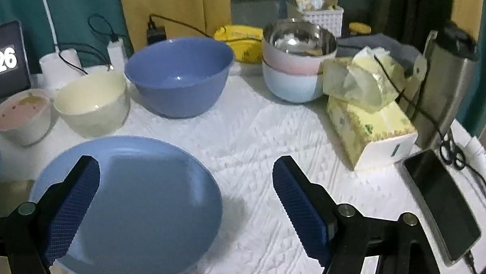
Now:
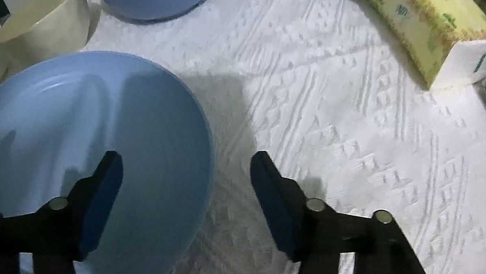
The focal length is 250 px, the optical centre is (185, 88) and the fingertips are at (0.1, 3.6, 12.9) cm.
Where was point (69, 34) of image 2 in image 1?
[116, 118]
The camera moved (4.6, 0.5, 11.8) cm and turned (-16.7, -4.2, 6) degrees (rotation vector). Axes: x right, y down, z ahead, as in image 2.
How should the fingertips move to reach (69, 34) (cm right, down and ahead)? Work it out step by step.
Match in image 1: (116, 118)
Lens distortion: too large to triangulate
Estimated depth ≈ 23.4 cm
Right of the camera ≈ -12.0 cm
Down from the camera ≈ -5.6 cm
Offset = (right, down, depth) - fingertips = (-12.0, -5.6, 23.4) - (0.1, 3.6, 12.9) = (-12.1, -9.2, 10.5) cm
Would closing now pinch that exact spot? no
